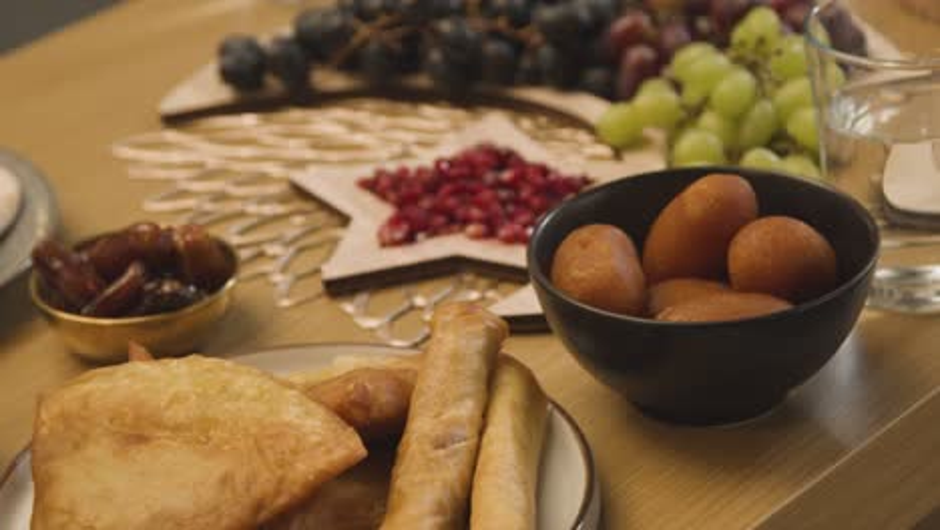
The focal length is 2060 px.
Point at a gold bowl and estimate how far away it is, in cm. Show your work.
Position in the image: (139, 328)
Edges: (59, 334), (223, 314)
Span in pixels = √((223 − 59)² + (334 − 314)²) = 165 px
Actual span ≈ 7.2 cm
Distance = focal length × actual span ÷ span in pixels = 2060 × 7.2 ÷ 165 = 89.9 cm
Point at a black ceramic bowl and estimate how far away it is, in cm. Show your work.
Position in the image: (706, 348)
Edges: (545, 312), (866, 292)
Span in pixels = √((866 − 545)² + (312 − 292)²) = 322 px
Actual span ≈ 12.0 cm
Distance = focal length × actual span ÷ span in pixels = 2060 × 12.0 ÷ 322 = 76.8 cm
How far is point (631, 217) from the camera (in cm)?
84.6
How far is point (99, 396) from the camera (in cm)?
74.8
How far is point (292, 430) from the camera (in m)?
0.722
